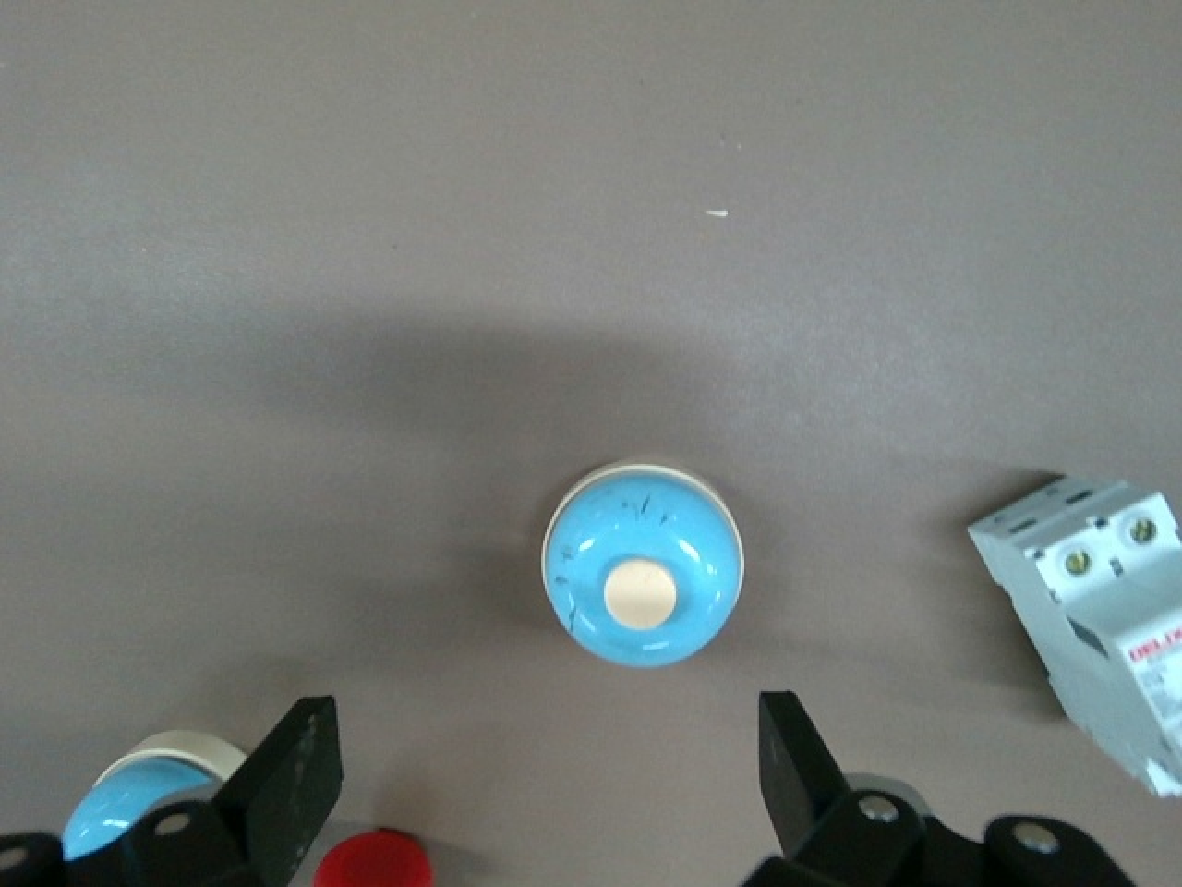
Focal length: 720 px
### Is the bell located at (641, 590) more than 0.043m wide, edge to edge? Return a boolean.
true

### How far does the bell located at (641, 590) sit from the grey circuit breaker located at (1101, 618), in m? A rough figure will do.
Around 0.11m.

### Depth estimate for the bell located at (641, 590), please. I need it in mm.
It's about 196mm away.

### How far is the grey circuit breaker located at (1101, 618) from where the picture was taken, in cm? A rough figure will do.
The grey circuit breaker located at (1101, 618) sits about 17cm away.

